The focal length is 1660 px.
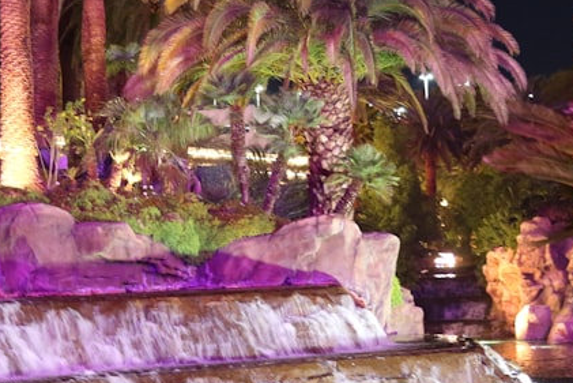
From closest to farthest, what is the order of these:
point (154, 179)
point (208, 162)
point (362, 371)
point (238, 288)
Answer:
1. point (362, 371)
2. point (238, 288)
3. point (154, 179)
4. point (208, 162)

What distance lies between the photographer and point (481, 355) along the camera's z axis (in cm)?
2829

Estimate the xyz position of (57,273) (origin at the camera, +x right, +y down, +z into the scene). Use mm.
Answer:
(-4245, 1516, 30879)

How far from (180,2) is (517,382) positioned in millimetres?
14052

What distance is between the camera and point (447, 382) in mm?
26980

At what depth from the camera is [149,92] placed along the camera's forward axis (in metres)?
40.5

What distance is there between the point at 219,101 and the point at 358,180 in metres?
4.01

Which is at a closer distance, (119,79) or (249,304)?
(249,304)

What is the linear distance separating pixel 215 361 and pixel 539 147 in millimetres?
14538

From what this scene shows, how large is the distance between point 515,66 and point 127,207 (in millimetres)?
9703

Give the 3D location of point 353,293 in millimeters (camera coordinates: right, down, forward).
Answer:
(1272, 1947, 32053)

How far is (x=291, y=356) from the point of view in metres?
27.5

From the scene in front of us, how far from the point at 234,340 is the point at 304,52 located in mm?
11822

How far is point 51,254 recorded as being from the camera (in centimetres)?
3107

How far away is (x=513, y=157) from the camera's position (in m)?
11.6

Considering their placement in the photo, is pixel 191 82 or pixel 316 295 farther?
pixel 191 82

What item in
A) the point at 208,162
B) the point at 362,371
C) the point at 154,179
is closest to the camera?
the point at 362,371

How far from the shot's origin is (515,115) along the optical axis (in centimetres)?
1307

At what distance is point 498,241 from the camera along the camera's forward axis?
74.9 meters

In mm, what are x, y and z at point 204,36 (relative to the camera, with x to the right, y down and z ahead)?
(-1822, -3462, 36974)

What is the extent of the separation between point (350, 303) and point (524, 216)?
43869mm

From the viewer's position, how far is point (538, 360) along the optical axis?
45.1 metres
